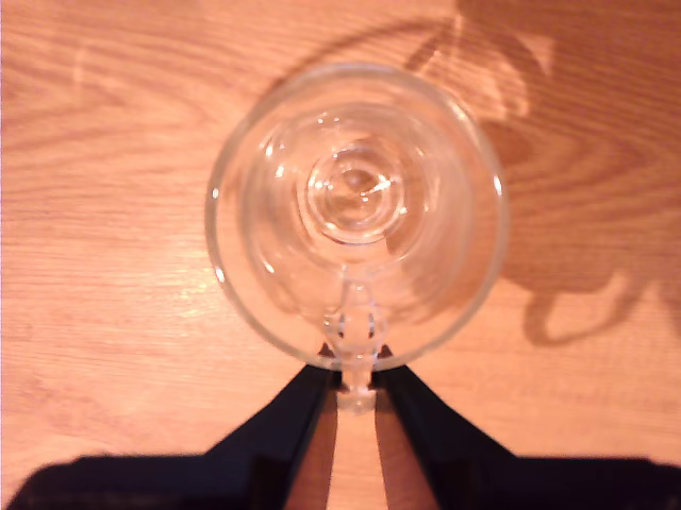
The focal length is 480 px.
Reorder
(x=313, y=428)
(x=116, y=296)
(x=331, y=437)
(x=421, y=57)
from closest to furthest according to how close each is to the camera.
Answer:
(x=313, y=428) < (x=331, y=437) < (x=421, y=57) < (x=116, y=296)

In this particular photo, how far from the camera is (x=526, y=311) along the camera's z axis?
220 mm

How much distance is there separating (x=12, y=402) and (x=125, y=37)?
179 mm

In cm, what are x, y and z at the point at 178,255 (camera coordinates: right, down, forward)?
(-7.6, 0.0, 21.9)

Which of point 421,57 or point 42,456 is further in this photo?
point 42,456

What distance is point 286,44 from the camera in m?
0.202

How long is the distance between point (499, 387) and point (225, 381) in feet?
0.423

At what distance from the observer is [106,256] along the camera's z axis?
0.721 feet

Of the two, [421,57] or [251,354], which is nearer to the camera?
[421,57]

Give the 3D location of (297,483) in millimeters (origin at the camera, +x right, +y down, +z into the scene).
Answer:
(-8, 37, 78)

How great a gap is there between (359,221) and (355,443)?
0.353 feet

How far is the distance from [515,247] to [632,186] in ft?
0.178

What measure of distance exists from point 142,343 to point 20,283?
6.1cm

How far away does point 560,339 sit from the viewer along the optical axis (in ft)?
0.726

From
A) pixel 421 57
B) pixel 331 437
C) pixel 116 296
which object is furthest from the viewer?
pixel 116 296

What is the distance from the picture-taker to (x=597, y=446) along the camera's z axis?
0.231m

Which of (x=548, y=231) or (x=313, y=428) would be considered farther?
(x=548, y=231)

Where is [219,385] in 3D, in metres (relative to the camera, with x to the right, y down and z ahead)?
(-0.060, 0.062, 0.230)

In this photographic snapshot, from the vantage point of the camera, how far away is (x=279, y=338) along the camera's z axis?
0.226 meters

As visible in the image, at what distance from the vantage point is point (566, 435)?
23.0 centimetres

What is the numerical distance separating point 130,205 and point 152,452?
0.394 feet

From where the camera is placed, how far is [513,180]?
8.23 inches

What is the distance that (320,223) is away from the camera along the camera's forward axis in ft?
0.711
